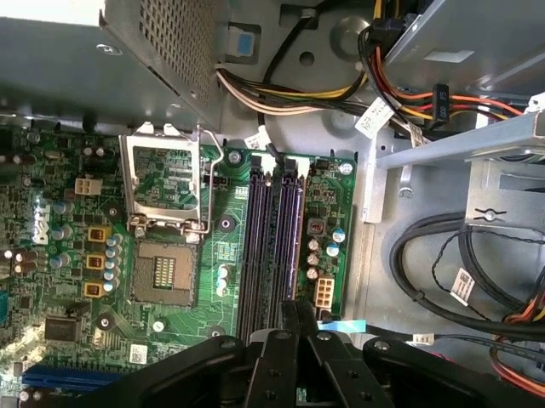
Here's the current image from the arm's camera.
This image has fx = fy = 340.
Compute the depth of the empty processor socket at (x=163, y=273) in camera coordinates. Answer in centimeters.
Around 22.1cm.
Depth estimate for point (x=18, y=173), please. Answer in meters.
Somewhere near 0.218m.
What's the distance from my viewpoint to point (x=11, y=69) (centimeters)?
Roughly 11.8cm.
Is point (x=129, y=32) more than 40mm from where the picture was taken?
Yes.
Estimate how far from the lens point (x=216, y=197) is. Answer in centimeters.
About 21.9cm from the camera.
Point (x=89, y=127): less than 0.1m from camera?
No.
